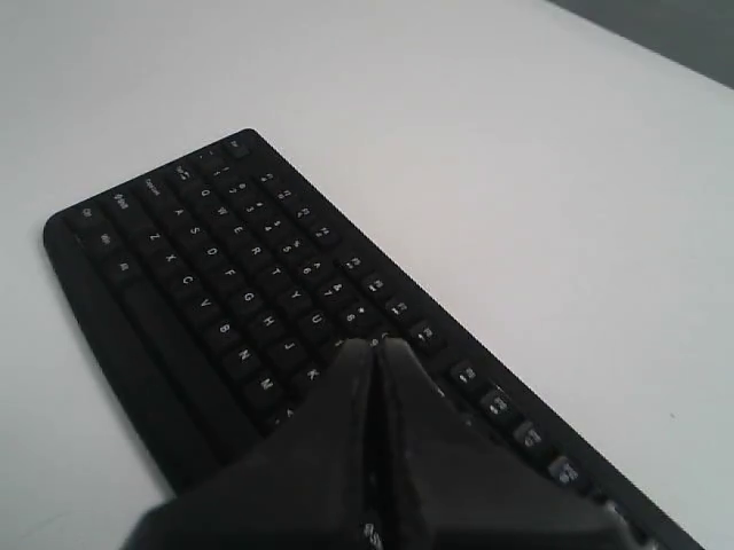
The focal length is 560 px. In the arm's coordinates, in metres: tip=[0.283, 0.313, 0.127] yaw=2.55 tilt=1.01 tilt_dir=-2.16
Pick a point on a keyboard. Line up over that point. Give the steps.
Keyboard: pixel (218, 283)
Spot straight below the gripper: (362, 544)
Offset right in the picture ≈ -0.074 m
Offset up in the picture ≈ 0.116 m
Picture right, in the arm's axes = (cos(yaw), sin(yaw)) = (cos(2.55), sin(2.55)) = (-0.830, 0.558)
Picture up, in the arm's axes = (-sin(yaw), cos(yaw)) = (-0.558, -0.830)
Move = offset right * picture right + offset up * picture up = -0.074 * (-0.830, 0.558) + 0.116 * (-0.558, -0.830) = (-0.003, -0.138) m
New position = tip + move = (0.283, 0.313) + (-0.003, -0.138) = (0.280, 0.175) m
Length of the move = sqrt((-0.003)^2 + (-0.138)^2) = 0.138 m
Lined up already (within 0.02 m)? 0.138 >= 0.02, so no
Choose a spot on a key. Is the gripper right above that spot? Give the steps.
Key: pixel (287, 355)
Spot straight below the gripper: (362, 544)
Offset right in the picture ≈ -0.036 m
Offset up in the picture ≈ 0.075 m
Picture right, in the arm's axes = (cos(yaw), sin(yaw)) = (cos(2.55), sin(2.55)) = (-0.830, 0.558)
Picture up, in the arm's axes = (-sin(yaw), cos(yaw)) = (-0.558, -0.830)
Move = offset right * picture right + offset up * picture up = -0.036 * (-0.830, 0.558) + 0.075 * (-0.558, -0.830) = (-0.012, -0.082) m
New position = tip + move = (0.283, 0.313) + (-0.012, -0.082) = (0.271, 0.231) m
Length of the move = sqrt((-0.012)^2 + (-0.082)^2) = 0.083 m
Lined up (within 0.02 m)? 0.083 >= 0.02, so no
